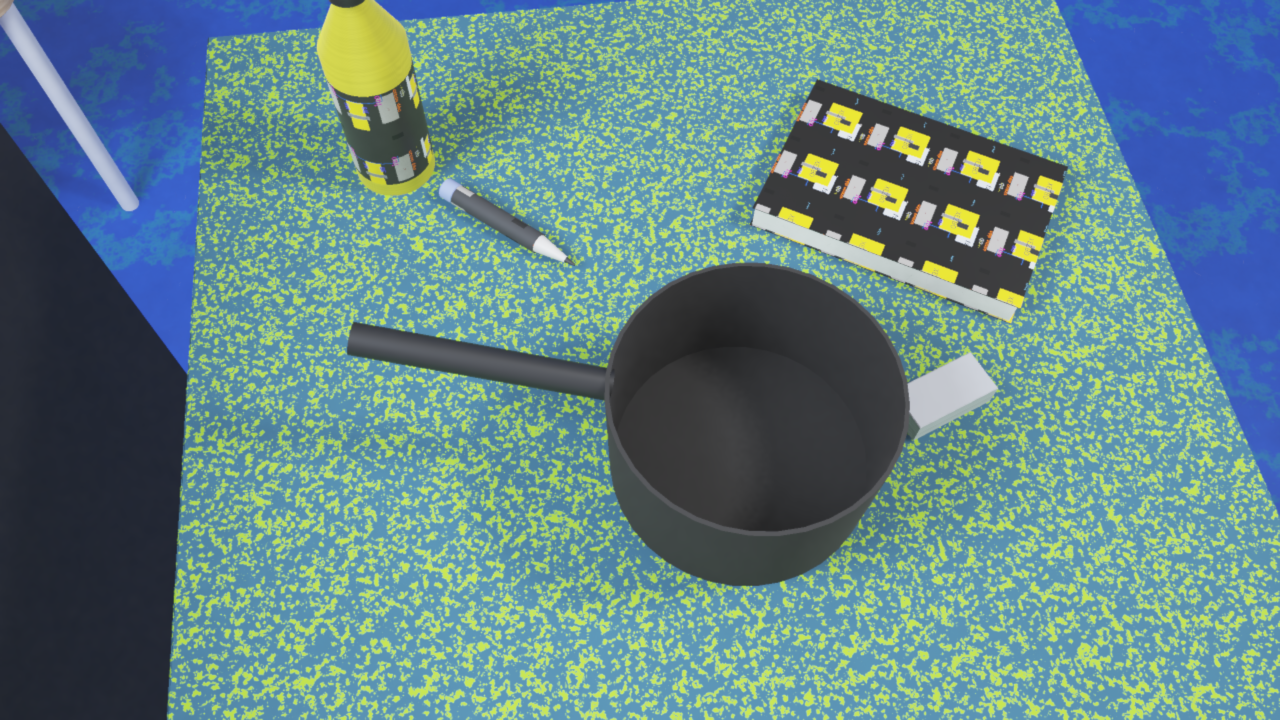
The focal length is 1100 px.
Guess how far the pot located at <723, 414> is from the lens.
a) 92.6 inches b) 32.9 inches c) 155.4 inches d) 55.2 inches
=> b
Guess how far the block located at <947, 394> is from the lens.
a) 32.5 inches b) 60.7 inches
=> a
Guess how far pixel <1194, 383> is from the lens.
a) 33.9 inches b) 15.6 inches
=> a
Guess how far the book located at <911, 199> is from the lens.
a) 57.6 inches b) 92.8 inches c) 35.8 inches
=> c
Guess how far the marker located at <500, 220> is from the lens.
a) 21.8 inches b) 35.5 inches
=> b
